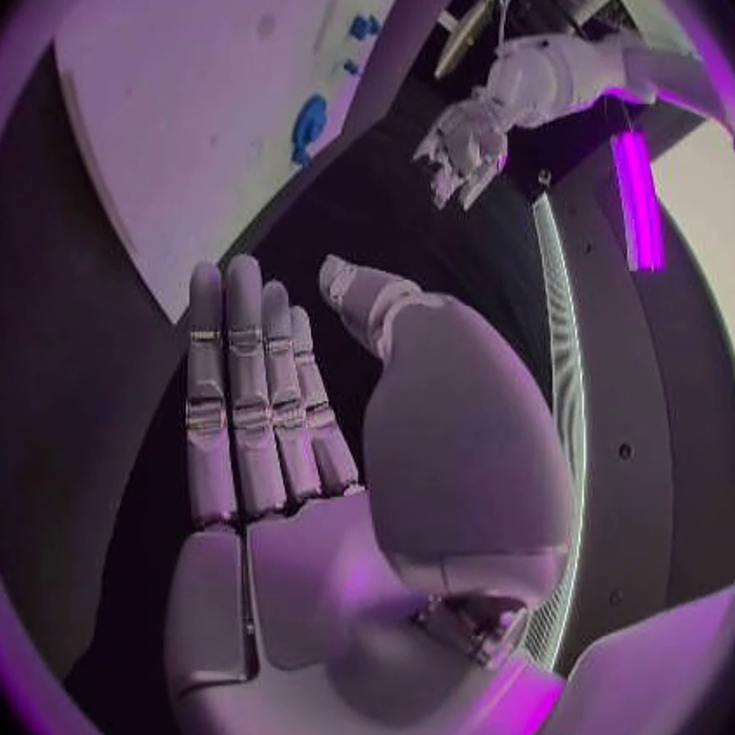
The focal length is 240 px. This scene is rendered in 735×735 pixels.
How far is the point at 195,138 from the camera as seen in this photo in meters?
0.100

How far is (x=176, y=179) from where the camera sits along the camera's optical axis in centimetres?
10.6

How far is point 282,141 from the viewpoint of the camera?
20.4 centimetres

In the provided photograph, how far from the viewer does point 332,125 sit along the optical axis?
0.982 ft

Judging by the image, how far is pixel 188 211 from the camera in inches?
5.28

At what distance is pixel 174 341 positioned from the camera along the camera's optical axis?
0.727ft

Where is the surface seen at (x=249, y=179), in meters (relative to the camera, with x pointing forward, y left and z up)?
(0.193, 0.122, 0.154)

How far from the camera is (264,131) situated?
16.5 cm

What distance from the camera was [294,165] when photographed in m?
0.272

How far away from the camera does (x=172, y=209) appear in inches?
4.60
